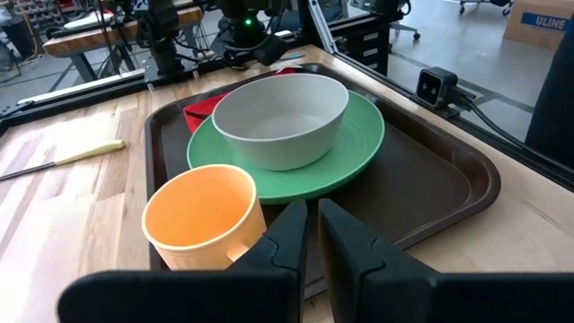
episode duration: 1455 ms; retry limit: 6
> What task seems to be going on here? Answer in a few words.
Gathering dishes on a tray
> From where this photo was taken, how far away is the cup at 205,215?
approximately 0.27 m
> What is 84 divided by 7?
84 divided by 7 is 12.
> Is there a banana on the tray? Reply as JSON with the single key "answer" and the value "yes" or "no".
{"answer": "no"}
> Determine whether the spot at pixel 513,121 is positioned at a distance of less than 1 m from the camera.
no
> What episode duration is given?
The episode duration is 1455 ms.
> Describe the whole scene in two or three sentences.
A dark tray on a wooden tabletop holds a green plate with a pale bowl on it, next to an orange cup. A utensil with a cream-coloured handle lies on the table to the left, and black gripper fingers reach in from the bottom. Robotic equipment, cables and a cardboard box can be seen in the background.
